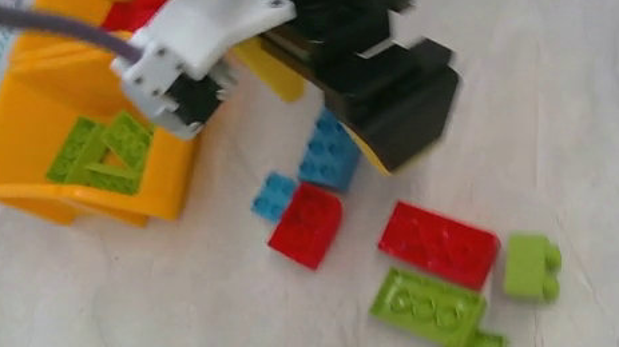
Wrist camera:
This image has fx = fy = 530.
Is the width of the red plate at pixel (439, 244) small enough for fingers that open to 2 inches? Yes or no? Yes.
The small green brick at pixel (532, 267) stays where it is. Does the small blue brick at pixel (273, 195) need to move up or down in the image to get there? Down.
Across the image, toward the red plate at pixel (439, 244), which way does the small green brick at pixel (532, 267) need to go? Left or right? Left.
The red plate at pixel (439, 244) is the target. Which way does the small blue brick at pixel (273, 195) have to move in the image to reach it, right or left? Right.
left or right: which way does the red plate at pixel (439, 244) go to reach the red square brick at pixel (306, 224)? Left.
